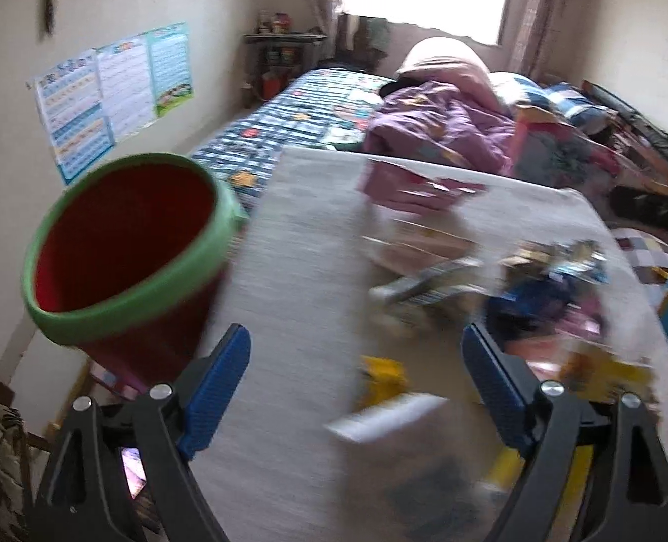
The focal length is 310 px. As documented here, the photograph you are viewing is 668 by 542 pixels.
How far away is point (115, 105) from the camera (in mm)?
1168

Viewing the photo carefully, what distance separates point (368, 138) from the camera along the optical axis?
932 mm

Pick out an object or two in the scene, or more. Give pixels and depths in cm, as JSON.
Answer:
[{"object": "bench", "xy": [300, 281], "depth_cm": 26.8}, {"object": "white box", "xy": [390, 416], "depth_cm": 13.4}, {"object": "red bucket", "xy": [129, 256], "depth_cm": 35.0}, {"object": "crumpled pink wrapper", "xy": [410, 191], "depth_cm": 31.4}, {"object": "bed", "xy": [285, 126], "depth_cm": 122.1}, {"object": "purple blanket", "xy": [440, 126], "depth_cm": 100.0}]

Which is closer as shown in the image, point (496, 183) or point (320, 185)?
point (320, 185)

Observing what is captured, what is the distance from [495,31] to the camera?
5.988 feet

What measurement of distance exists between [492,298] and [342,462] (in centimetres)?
15.7

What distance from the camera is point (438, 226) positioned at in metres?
0.329

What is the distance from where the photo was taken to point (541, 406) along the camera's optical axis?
0.206 feet

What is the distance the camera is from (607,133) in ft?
3.860

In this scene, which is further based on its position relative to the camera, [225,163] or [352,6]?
[352,6]

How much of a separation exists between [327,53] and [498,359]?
2.957 meters

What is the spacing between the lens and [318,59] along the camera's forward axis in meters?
2.298

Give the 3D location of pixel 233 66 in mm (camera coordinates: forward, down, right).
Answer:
(2102, -1699, -894)

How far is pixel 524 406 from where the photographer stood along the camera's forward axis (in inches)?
2.52

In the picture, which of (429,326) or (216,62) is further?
(216,62)

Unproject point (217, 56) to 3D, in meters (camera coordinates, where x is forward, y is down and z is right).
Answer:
(1.846, -1.623, -0.947)

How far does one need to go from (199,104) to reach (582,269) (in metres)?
2.425

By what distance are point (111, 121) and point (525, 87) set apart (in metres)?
2.410
